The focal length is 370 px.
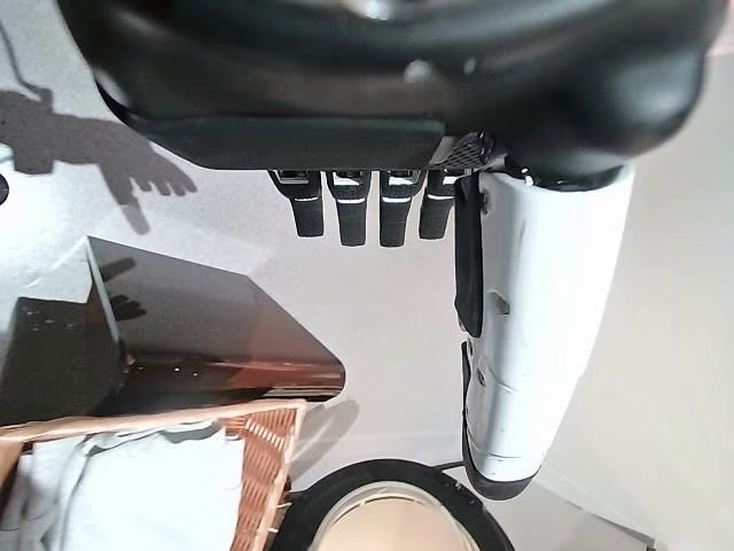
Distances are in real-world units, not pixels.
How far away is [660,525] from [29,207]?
1.860 metres

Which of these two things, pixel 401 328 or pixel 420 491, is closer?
pixel 420 491

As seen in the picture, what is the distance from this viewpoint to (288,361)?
0.441m

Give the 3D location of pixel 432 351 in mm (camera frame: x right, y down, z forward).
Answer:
(198, 282, 1273)

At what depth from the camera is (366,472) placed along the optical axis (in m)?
0.676

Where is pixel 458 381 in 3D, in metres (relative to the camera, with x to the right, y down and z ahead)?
(0.321, 0.434, 1.435)

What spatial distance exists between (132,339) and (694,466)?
62.85 inches

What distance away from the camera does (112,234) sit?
23.16 inches

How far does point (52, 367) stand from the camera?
0.565 meters

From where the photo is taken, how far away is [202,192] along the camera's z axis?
0.671 meters

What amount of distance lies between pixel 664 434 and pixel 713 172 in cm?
87.4

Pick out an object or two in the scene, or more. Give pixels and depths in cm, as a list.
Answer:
- brown stand (195, 334): 39.9 cm

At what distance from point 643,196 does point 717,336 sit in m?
0.521

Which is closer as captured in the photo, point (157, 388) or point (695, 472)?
point (157, 388)

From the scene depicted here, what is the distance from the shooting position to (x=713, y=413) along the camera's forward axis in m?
1.136

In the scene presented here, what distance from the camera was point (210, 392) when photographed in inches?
14.24

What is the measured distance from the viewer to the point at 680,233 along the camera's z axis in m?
1.227

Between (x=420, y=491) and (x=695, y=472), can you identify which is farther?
(x=695, y=472)
